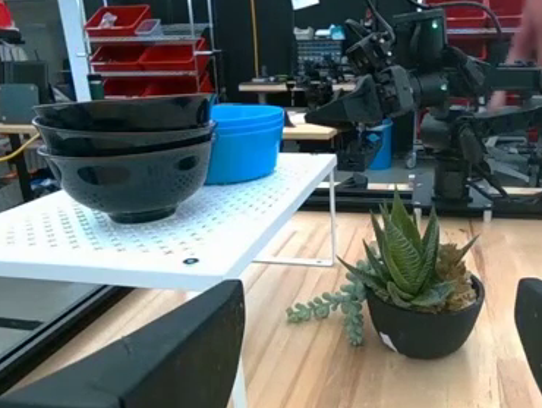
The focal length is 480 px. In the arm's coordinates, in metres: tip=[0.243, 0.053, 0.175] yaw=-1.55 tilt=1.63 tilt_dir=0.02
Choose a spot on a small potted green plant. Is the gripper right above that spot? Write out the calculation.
Small potted green plant: at (415, 283)
Where the gripper would land: below the picture
Error right in the picture ≈ 0.045 m
Error up in the picture ≈ 0.244 m
Picture right, in the arm's axes = (cos(yaw), sin(yaw)) = (cos(-1.55), sin(-1.55)) = (0.021, -1.000)
Picture up, in the arm's axes = (-sin(yaw), cos(yaw)) = (1.000, 0.021)
Move = error right × picture right + error up × picture up = 0.045 × (0.021, -1.000) + 0.244 × (1.000, 0.021) = (0.245, -0.040) m
Target = tip + move = (0.243, 0.053) + (0.245, -0.040) = (0.488, 0.013) m
Distance to move = √(0.245² + (-0.040)²) = 0.248 m
Lined up (within 0.02 m)? 0.248 ≥ 0.02, so no
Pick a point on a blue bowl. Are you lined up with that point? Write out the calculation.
Blue bowl: at (245, 151)
Where the gripper would land: below the picture
Error right in the picture ≈ -0.102 m
Error up in the picture ≈ 0.344 m
Picture right, in the arm's axes = (cos(yaw), sin(yaw)) = (cos(-1.55), sin(-1.55)) = (0.021, -1.000)
Picture up, in the arm's axes = (-sin(yaw), cos(yaw)) = (1.000, 0.021)
Move = error right × picture right + error up × picture up = -0.102 × (0.021, -1.000) + 0.344 × (1.000, 0.021) = (0.342, 0.109) m
Target = tip + move = (0.243, 0.053) + (0.342, 0.109) = (0.585, 0.162) m
Distance to move = √(0.342² + 0.109²) = 0.359 m
Lined up (within 0.02 m)? 0.359 ≥ 0.02, so no
